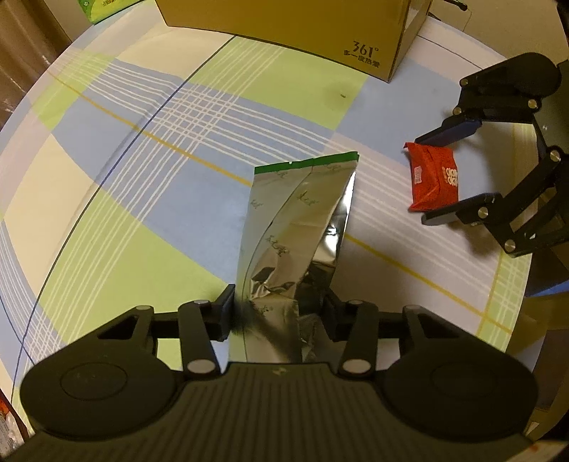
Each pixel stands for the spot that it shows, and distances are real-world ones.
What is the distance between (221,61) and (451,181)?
0.837 ft

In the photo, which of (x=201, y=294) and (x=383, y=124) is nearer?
(x=201, y=294)

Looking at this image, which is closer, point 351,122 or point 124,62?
point 351,122

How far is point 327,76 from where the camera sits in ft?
0.742

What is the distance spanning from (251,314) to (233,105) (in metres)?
0.192

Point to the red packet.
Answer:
[431,177]

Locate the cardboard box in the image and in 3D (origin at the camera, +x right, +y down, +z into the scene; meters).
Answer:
(284, 28), at (0.005, -0.206, 0.220)

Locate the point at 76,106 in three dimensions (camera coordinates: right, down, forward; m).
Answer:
(-0.281, -0.167, 0.258)

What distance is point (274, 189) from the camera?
15.3 cm

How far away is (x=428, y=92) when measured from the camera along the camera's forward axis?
212 mm

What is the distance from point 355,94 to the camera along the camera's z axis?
216mm

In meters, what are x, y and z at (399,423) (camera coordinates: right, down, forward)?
(0.024, 0.040, 0.039)

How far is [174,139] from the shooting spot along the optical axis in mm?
219

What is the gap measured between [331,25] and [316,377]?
26.0cm

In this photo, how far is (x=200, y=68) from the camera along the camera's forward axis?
0.812 feet

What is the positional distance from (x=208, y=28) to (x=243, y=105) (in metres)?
0.167

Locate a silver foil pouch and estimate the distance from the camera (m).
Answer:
(302, 213), 0.119 m

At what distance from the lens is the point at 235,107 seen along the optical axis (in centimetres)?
22.3

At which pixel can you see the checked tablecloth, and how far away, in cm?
[142,177], 21.0 cm

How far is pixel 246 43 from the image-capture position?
25.5cm

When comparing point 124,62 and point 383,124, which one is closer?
point 383,124
